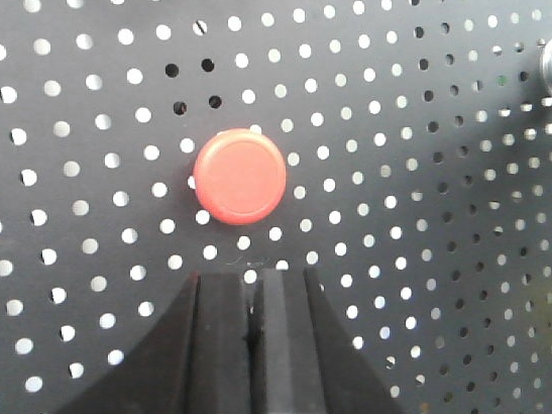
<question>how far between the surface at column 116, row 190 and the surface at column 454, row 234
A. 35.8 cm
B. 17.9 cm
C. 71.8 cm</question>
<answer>B</answer>
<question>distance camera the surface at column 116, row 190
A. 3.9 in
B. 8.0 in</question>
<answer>B</answer>
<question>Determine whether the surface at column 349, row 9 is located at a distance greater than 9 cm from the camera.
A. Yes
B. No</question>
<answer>A</answer>
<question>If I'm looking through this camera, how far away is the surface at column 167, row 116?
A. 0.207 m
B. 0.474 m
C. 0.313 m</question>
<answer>A</answer>
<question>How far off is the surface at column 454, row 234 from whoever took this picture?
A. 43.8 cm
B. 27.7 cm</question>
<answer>B</answer>
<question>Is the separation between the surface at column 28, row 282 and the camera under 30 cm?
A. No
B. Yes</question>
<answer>B</answer>
